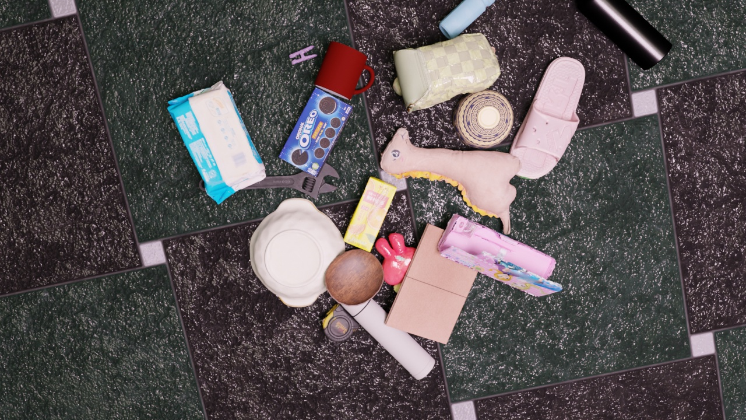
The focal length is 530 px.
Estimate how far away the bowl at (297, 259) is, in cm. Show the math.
Edge pixels: (260, 222), (326, 289)
True size ≈ 18.2 cm
Size in the image = sqrt((326 - 260)^2 + (289 - 222)^2) = 94 px
Depth = focal length * true size / size in the image = 530 * 18.2 / 94 = 102.6 cm
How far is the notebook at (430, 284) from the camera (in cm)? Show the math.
Edge pixels: (441, 228), (398, 329)
True size ≈ 21.3 cm
Size in the image = sqrt((441 - 398)^2 + (329 - 228)^2) = 110 px
Depth = focal length * true size / size in the image = 530 * 21.3 / 110 = 102.6 cm
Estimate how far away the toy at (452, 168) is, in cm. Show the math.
Edge pixels: (394, 135), (515, 197)
True size ≈ 25.8 cm
Size in the image = sqrt((515 - 394)^2 + (197 - 135)^2) = 136 px
Depth = focal length * true size / size in the image = 530 * 25.8 / 136 = 100.5 cm
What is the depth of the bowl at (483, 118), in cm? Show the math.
Edge pixels: (452, 118), (513, 118)
True size ≈ 11.3 cm
Size in the image = 513 - 452 = 61 px
Depth = focal length * true size / size in the image = 530 * 11.3 / 61 = 98.2 cm
